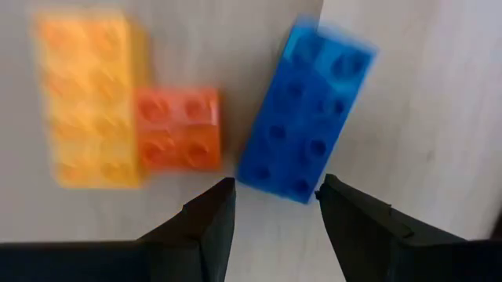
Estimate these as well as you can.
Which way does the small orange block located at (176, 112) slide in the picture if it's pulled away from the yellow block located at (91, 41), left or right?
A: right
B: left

A

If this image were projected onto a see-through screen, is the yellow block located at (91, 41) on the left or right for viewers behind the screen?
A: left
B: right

B

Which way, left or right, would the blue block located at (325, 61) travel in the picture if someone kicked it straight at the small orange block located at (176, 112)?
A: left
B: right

A

